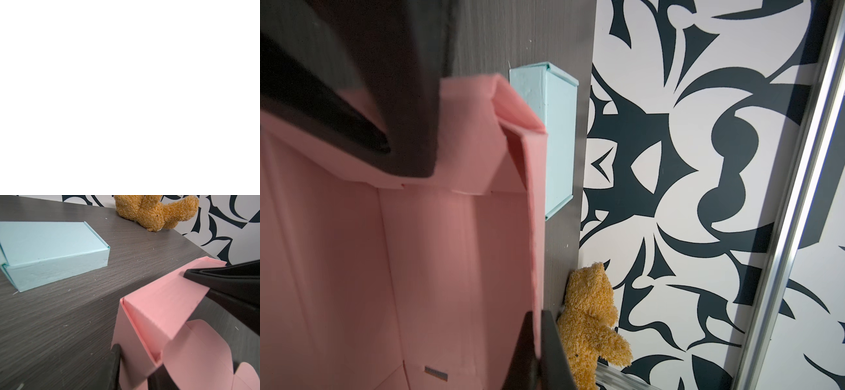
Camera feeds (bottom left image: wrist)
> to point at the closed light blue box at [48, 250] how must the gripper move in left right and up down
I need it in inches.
left: 4.8; up: 2.4
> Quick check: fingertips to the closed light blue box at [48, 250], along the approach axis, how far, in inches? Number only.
4.2
